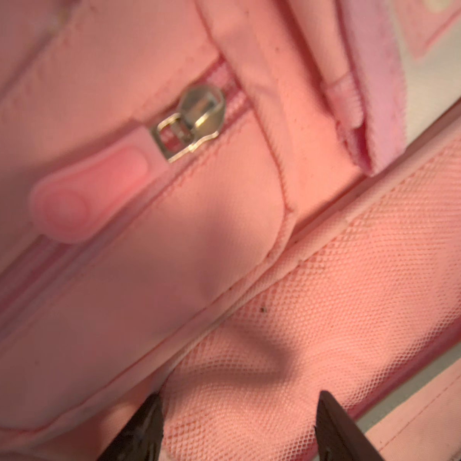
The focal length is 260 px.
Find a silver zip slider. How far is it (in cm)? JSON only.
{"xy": [193, 123], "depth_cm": 6.2}
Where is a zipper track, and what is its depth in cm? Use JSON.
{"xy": [50, 261], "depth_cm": 6.6}
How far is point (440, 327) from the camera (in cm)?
12.3
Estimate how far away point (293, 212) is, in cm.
8.0
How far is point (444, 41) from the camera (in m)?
0.075
